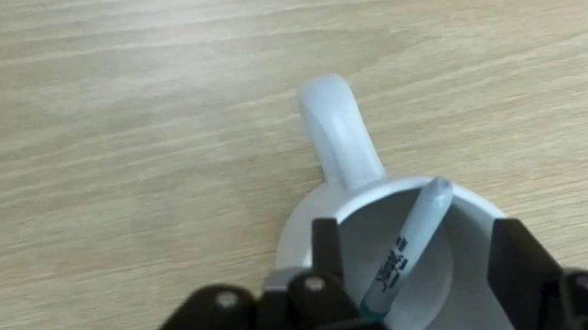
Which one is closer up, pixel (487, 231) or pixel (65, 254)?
Weighing pixel (487, 231) against pixel (65, 254) for camera distance, the nearer is pixel (487, 231).

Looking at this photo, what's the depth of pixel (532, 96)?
In this image, the depth of pixel (532, 96) is roughly 30.5 centimeters.

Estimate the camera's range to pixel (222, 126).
The camera sees pixel (222, 126) at a depth of 29.5 centimeters.

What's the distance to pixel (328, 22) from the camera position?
Along the camera's viewing axis, pixel (328, 22) is 30.1 centimeters out.

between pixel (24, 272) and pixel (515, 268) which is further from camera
Of pixel (24, 272) and pixel (515, 268), the one with the larger depth is pixel (24, 272).

